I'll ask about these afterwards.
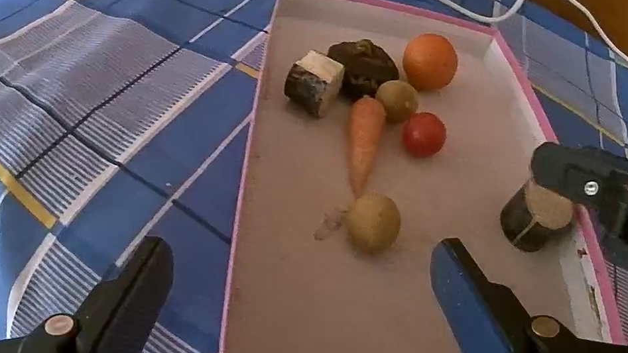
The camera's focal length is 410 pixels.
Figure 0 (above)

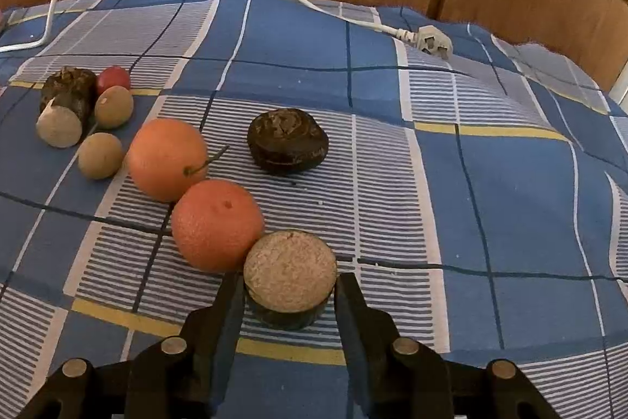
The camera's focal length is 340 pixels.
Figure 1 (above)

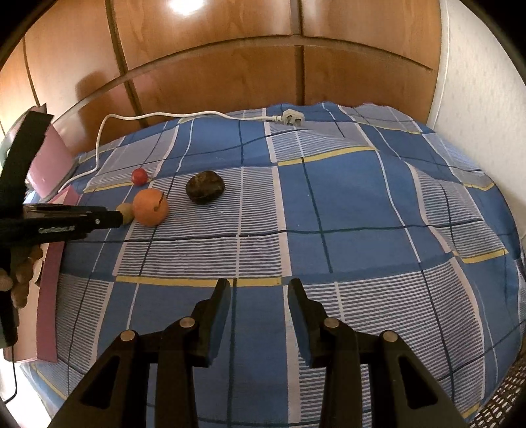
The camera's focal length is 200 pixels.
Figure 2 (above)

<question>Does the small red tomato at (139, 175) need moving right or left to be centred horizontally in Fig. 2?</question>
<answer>right</answer>
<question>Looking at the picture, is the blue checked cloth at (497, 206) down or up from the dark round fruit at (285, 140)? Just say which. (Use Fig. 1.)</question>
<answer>down</answer>
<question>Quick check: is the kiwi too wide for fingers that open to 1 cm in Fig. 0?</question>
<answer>Yes</answer>
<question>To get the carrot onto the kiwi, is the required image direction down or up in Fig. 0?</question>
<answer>down</answer>
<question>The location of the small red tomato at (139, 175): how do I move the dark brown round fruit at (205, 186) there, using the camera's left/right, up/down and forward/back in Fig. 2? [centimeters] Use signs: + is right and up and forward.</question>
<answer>[-11.1, +3.0, +3.9]</answer>
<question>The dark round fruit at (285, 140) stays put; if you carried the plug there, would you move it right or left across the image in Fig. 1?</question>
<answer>left</answer>
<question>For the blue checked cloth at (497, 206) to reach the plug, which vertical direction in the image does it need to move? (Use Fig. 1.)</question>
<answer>up</answer>
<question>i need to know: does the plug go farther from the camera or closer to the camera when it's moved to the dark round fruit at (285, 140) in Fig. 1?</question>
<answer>closer</answer>
